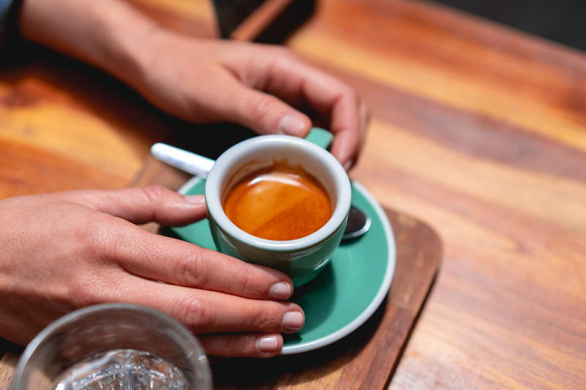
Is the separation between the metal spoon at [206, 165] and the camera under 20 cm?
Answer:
no
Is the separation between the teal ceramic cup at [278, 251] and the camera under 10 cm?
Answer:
no
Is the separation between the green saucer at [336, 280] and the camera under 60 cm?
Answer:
yes
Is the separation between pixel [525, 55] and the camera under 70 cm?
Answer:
yes
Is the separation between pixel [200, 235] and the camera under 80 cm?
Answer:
yes
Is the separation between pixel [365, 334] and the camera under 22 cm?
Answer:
no
